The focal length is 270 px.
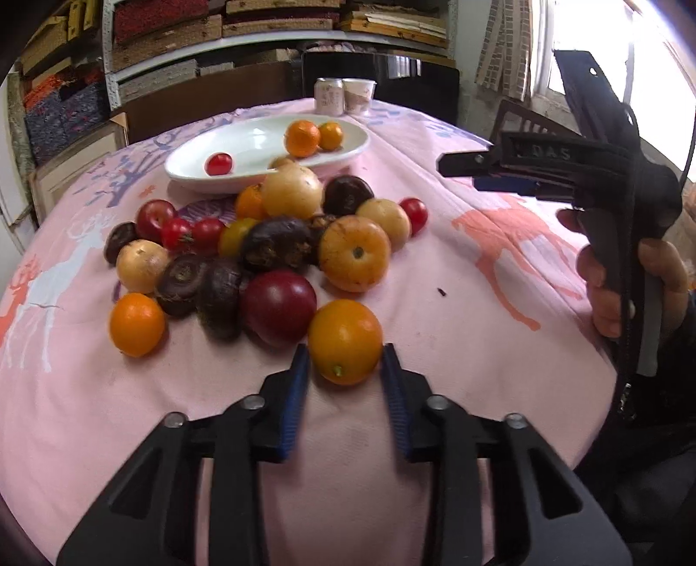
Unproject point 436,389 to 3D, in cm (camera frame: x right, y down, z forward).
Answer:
(4.4, 4.9, 11.6)

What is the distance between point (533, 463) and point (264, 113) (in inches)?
27.77

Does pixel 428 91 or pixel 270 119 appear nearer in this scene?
pixel 270 119

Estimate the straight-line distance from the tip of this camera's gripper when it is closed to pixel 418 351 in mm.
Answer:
38

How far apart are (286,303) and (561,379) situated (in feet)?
0.524

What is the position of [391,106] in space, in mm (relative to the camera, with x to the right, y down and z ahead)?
(122, -473, 578)

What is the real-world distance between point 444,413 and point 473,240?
16.5 centimetres

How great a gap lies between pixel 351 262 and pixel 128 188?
38.0cm

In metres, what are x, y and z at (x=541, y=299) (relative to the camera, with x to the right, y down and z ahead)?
(0.141, 0.009, 0.154)

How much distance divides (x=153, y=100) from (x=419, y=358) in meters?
1.393

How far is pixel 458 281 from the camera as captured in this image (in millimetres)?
166

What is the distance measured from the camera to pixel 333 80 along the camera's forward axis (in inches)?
17.36

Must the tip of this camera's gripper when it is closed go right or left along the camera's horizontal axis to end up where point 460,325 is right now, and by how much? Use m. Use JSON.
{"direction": "right", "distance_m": 0.066}

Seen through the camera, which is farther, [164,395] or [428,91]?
[428,91]

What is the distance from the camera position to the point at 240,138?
34.4 cm

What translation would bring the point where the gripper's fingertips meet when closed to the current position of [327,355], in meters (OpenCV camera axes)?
(-0.006, -0.007, -0.025)

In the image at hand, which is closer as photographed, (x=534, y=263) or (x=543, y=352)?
(x=543, y=352)

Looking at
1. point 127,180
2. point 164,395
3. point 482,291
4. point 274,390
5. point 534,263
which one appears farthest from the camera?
point 127,180

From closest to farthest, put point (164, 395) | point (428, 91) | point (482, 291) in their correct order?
1. point (164, 395)
2. point (482, 291)
3. point (428, 91)

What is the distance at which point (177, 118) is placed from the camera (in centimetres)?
85.8

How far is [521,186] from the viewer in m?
0.185

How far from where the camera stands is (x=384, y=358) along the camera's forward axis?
11.2 cm

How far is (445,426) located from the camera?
66 millimetres

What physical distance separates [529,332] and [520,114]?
0.957m

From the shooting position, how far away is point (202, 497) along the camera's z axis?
0.075 m

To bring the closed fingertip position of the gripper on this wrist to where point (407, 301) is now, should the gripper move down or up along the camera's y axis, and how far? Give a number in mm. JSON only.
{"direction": "up", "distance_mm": 27}

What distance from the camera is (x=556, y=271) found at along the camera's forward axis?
6.94 inches
